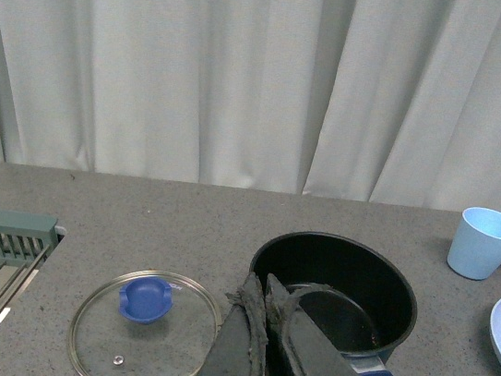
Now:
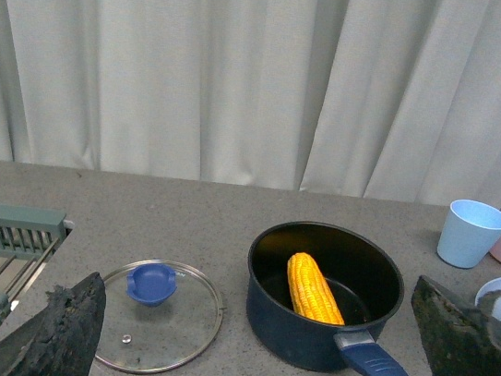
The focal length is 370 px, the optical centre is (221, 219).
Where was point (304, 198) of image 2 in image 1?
[308, 202]
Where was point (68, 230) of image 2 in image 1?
[60, 236]
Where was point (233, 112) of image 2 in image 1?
[234, 112]
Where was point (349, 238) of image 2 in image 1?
[356, 250]
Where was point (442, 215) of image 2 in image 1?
[452, 221]
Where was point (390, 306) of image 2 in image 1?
[402, 328]
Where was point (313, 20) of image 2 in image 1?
[319, 16]
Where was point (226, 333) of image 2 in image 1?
hidden
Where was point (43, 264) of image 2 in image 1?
[35, 271]
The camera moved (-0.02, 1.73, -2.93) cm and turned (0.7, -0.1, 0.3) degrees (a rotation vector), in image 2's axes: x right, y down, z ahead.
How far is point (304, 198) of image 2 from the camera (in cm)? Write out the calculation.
Same point in image 1: (308, 202)
Lens distortion: small
With the camera's turn undone = (308, 202) rotated by (-0.7, 0.1, -0.3) degrees = (309, 206)
Parallax in y = 206 - 198 = 8 px, too small to triangulate
Depth by eye ≈ 70.8 cm
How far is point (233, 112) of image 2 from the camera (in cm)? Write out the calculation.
Same point in image 1: (234, 112)
Lens distortion: small
With the camera's turn undone = (234, 112) rotated by (-0.7, 0.1, -0.3) degrees = (234, 117)
Parallax in y = 117 - 112 = 5 px, too small to triangulate
Depth by eye ≈ 66.1 cm
